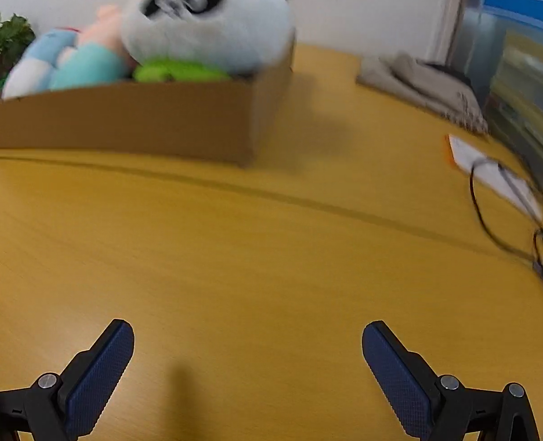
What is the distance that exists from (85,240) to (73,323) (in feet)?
0.243

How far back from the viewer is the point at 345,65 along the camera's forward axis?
1.935 feet

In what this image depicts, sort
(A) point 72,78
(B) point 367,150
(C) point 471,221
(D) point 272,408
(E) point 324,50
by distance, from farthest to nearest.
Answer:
(E) point 324,50 → (B) point 367,150 → (C) point 471,221 → (A) point 72,78 → (D) point 272,408

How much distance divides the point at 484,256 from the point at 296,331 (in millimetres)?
210

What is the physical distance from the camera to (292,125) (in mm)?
327

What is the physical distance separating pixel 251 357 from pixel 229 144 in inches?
6.46

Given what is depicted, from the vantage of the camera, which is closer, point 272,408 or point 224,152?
point 272,408

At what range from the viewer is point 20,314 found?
136 mm

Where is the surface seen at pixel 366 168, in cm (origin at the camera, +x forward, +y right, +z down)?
(28.5, 10.3, -5.7)

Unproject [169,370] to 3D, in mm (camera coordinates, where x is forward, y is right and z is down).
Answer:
(130, -56, 83)

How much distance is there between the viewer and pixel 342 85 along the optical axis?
47.1cm

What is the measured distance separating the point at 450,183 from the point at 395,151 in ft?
0.265

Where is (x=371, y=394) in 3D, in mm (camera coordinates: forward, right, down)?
(129, 60, 98)

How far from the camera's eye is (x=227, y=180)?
0.806ft

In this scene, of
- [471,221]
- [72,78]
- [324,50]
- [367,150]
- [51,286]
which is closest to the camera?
[51,286]

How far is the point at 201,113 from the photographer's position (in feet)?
0.664

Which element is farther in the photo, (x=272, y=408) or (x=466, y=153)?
(x=466, y=153)

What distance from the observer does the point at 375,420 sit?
0.389 ft

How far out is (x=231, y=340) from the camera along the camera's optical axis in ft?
0.491

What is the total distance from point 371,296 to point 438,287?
0.065 metres

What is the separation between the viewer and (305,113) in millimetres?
358

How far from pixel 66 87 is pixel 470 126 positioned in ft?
2.116

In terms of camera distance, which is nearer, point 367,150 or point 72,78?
point 72,78
